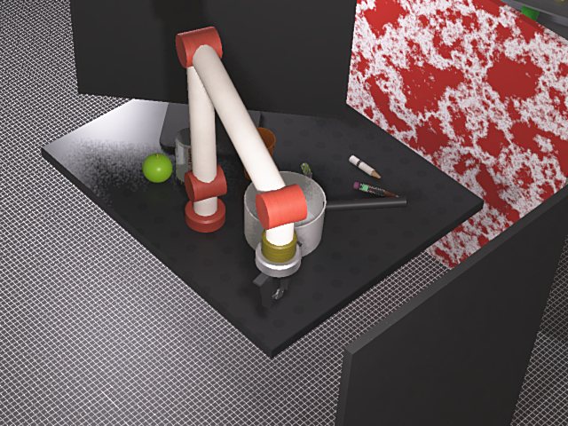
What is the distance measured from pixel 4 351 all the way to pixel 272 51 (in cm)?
114.2

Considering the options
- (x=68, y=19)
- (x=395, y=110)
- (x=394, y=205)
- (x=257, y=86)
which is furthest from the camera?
(x=68, y=19)

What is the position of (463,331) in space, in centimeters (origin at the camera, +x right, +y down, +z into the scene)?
(36.1, 23.8, 251.1)

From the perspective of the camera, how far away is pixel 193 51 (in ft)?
7.711

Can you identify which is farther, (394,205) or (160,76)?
(160,76)

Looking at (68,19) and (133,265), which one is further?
(68,19)

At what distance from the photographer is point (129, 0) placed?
2.638 metres

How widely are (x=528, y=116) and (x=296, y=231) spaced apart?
769 mm

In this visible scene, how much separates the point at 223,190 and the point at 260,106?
0.305 metres

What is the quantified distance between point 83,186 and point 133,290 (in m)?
0.737

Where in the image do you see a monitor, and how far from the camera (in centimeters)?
[256, 55], 270.9 centimeters

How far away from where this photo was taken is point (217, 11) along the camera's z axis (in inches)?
103.81

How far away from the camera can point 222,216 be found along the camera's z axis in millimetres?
2639

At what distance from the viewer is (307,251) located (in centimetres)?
260.9

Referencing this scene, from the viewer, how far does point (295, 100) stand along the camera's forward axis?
9.150 feet

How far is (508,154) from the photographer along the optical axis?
10.215ft

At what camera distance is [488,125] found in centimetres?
311.8

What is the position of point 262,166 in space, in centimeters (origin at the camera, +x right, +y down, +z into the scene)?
(-3.8, -8.1, 218.6)
